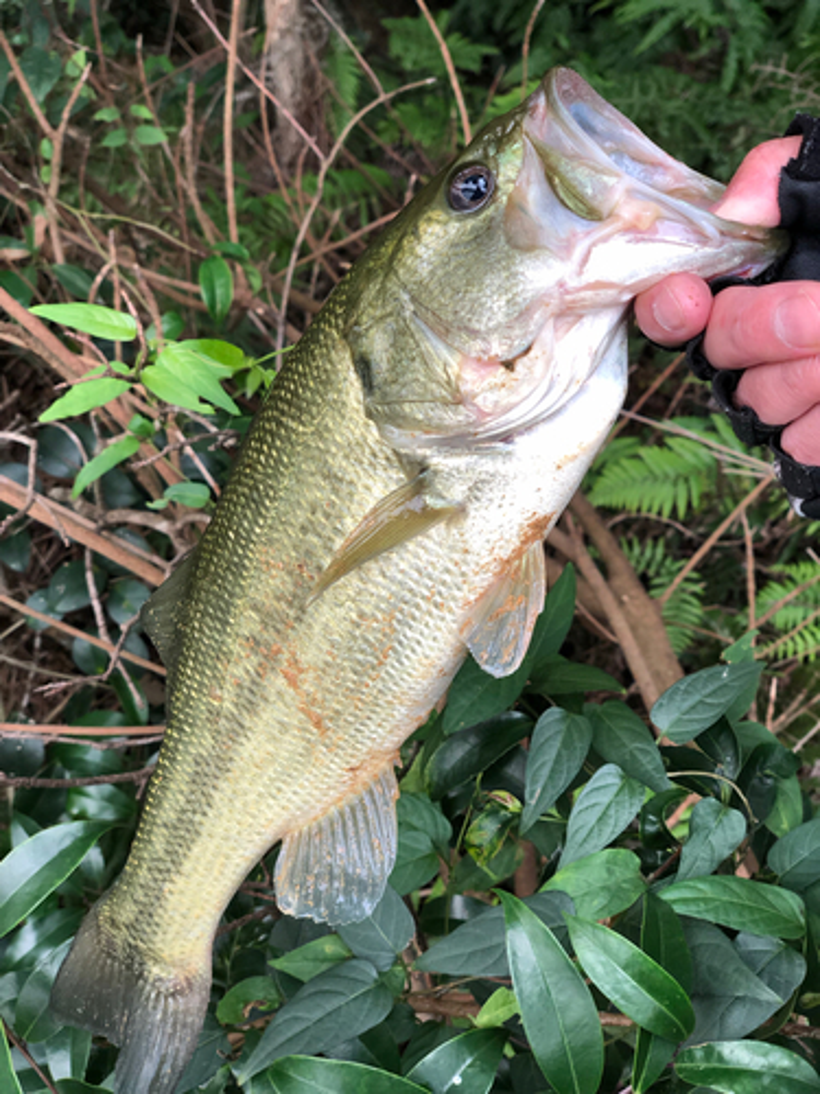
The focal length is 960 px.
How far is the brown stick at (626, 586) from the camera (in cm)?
53.9
